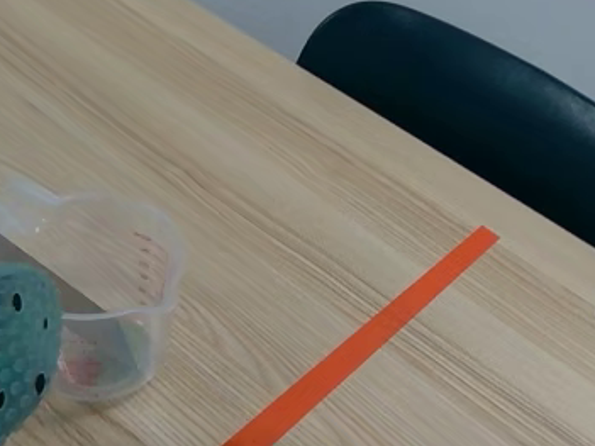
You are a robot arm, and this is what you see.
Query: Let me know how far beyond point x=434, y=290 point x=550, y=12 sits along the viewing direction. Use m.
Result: 0.580
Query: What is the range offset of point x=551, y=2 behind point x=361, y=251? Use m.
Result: 0.547
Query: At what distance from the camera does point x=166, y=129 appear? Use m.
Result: 0.593
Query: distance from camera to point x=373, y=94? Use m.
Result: 0.699
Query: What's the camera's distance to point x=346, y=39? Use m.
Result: 0.707
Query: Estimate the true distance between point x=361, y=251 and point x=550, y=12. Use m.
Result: 0.763
